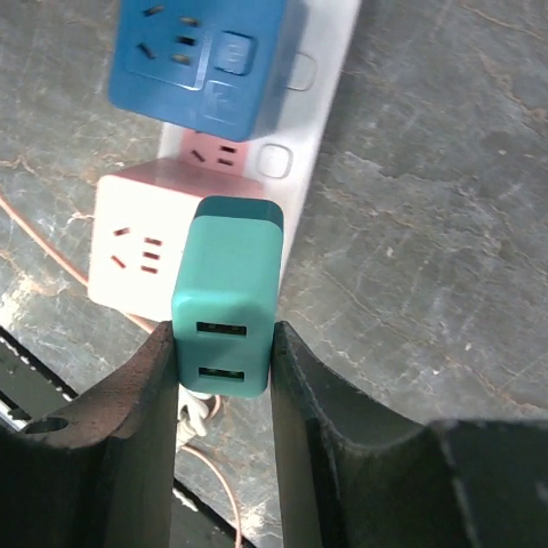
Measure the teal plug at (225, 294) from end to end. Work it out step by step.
Physical span ≈ 5.6 cm
Endpoints: (214, 393), (236, 197)
Apparent span = √((236 − 214)² + (393 − 197)²) = 197 px
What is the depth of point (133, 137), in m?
0.284
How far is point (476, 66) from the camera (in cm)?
23.6
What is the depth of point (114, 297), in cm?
21.8
